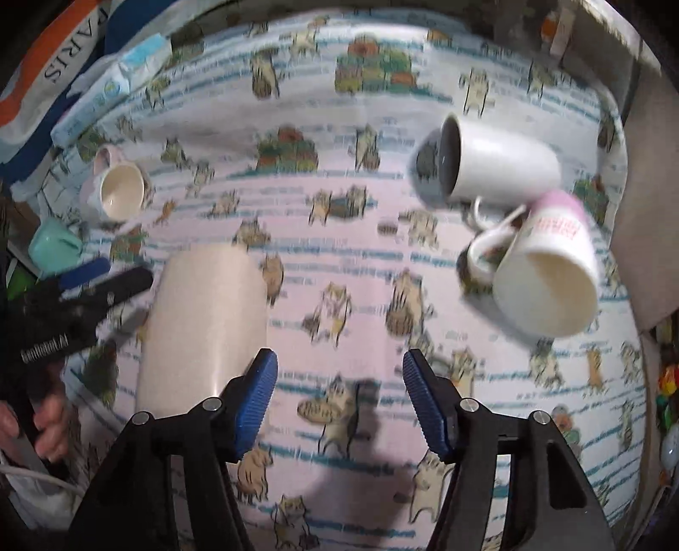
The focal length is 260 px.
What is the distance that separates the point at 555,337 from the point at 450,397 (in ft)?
0.445

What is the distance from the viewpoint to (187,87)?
0.566 ft

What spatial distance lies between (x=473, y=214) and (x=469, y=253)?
0.048 meters

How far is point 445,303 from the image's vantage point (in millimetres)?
178

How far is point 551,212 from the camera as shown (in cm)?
13.6

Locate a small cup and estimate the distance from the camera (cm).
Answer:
(484, 254), 19.3 cm

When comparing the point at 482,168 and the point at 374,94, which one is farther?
the point at 374,94

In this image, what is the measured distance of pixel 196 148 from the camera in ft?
0.819

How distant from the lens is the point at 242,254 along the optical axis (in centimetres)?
14.6

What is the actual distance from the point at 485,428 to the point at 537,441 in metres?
0.019

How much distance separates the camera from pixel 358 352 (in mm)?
164

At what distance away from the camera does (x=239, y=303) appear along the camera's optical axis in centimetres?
13.1

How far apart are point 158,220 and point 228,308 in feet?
0.757

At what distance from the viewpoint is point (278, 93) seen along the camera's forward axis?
0.193m

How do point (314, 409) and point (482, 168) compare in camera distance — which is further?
point (482, 168)

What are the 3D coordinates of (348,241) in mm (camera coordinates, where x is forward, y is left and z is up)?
(210, -7, 36)

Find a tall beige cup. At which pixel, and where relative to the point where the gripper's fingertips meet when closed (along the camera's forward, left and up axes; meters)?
(208, 322), offset (-0.014, 0.065, 0.018)

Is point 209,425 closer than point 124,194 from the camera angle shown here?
Yes

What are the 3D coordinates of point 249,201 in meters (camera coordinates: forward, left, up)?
(0.248, 0.093, 0.087)
